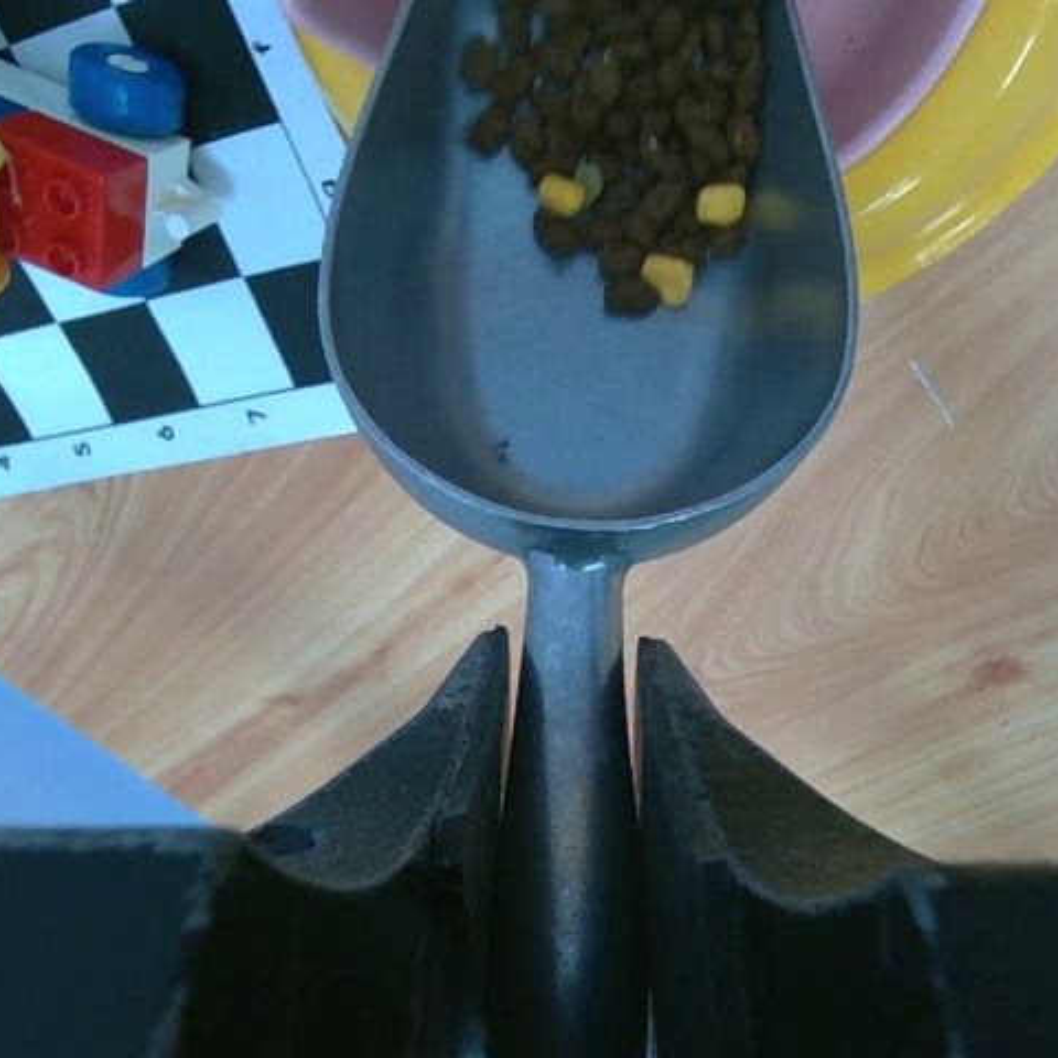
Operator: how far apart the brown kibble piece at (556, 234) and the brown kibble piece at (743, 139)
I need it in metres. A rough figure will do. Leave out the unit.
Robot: 0.04
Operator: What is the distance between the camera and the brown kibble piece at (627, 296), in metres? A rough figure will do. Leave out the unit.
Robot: 0.17
